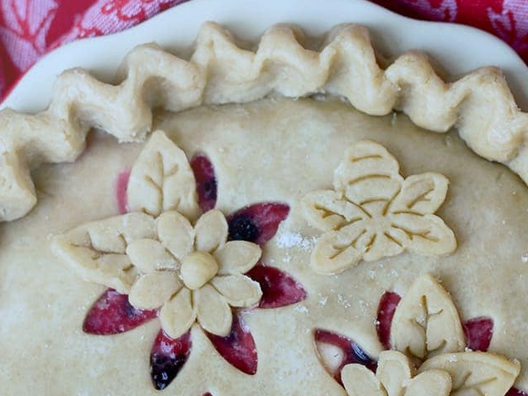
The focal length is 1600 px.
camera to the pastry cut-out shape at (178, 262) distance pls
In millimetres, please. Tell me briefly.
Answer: Along the camera's viewing axis, the pastry cut-out shape at (178, 262) is 488mm out.
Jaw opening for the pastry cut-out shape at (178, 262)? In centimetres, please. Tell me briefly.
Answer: The pastry cut-out shape at (178, 262) is roughly 7.1cm across.
